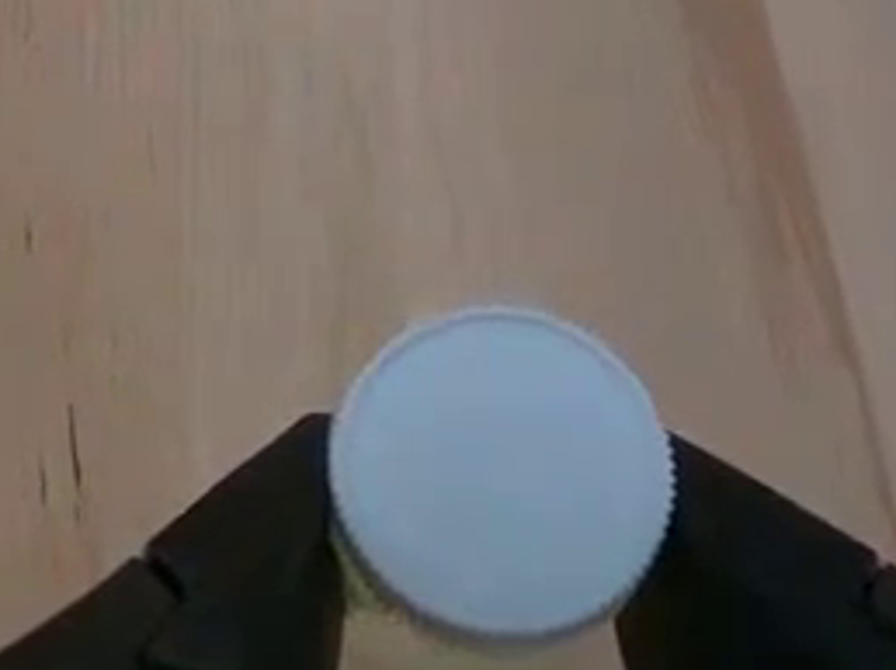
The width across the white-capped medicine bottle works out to 26 millimetres.
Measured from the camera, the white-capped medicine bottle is 84 millimetres away.
